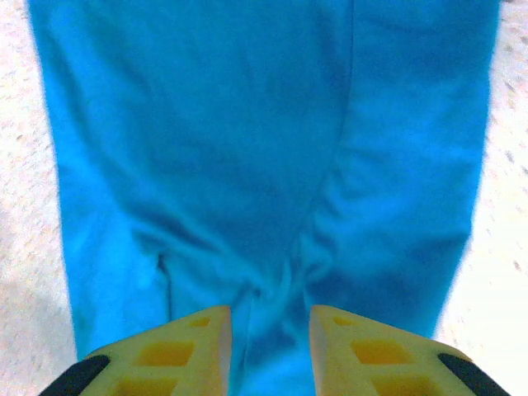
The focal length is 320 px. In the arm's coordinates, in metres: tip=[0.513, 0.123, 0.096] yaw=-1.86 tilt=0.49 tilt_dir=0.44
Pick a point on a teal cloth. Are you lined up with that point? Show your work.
Teal cloth: at (270, 158)
Where the gripper would land: (321, 251)
Error right in the image: about -0.027 m
Error up in the image: about 0.048 m
Image right, in the arm's axes = (cos(yaw), sin(yaw)) = (cos(-1.86), sin(-1.86)) = (-0.285, -0.958)
Image up, in the arm's axes = (-sin(yaw), cos(yaw)) = (0.958, -0.285)
Move = error right * image right + error up * image up = -0.027 * (-0.285, -0.958) + 0.048 * (0.958, -0.285) = (0.054, 0.012) m
Target = tip + move = (0.513, 0.123) + (0.054, 0.012) = (0.567, 0.135) m
Distance to move = sqrt(0.054^2 + 0.012^2) = 0.055 m
Lined up (within 0.02 m)? 0.055 >= 0.02, so no
